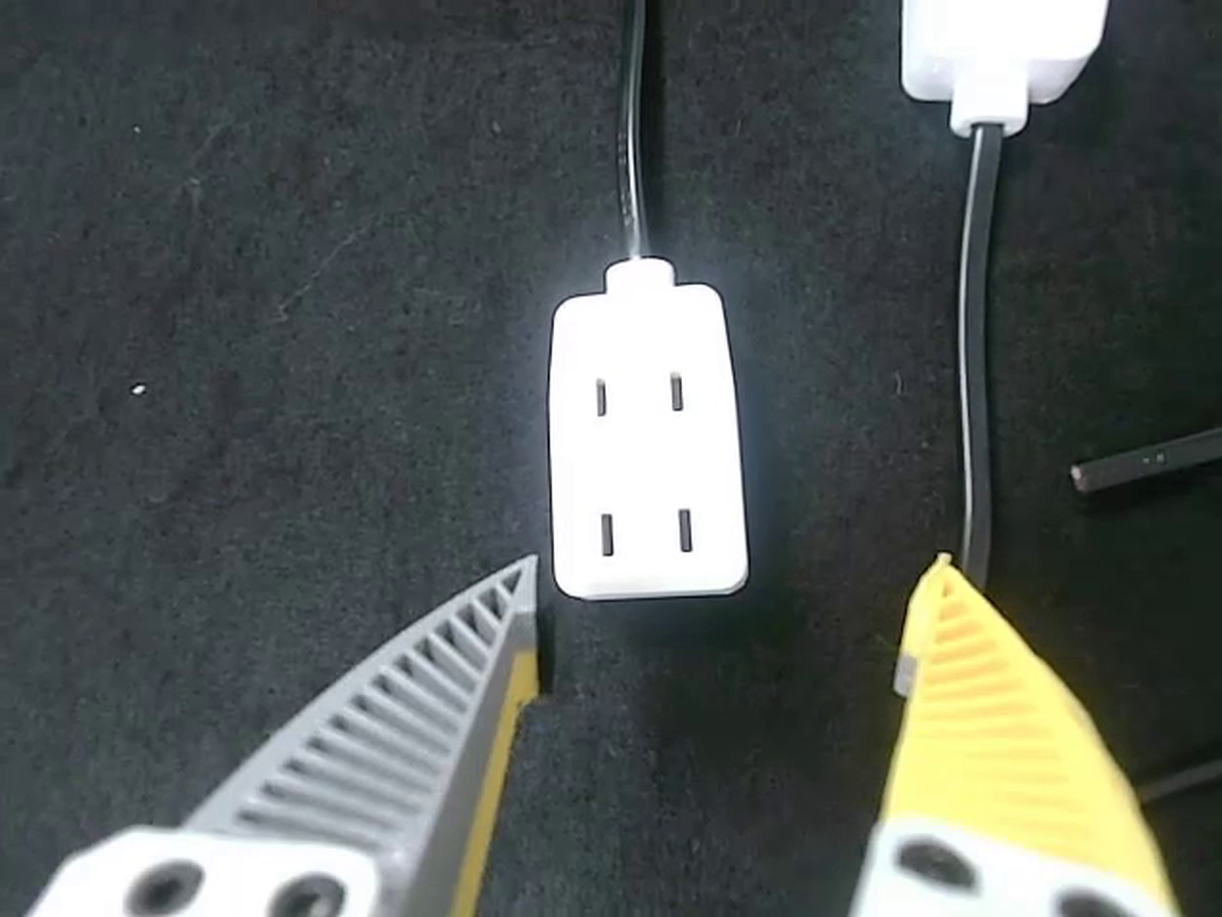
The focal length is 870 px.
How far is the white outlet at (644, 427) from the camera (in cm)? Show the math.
Actual size ≈ 5.6 cm
Opposite edges: (637, 261), (652, 595)
Size in the image = √((652 − 637)² + (595 − 261)²) = 334 px
Depth = focal length × actual size ÷ size in the image = 870 × 5.6 ÷ 334 = 14.6 cm
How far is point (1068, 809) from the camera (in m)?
0.079
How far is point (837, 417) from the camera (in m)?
0.147
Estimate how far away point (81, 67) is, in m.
0.178
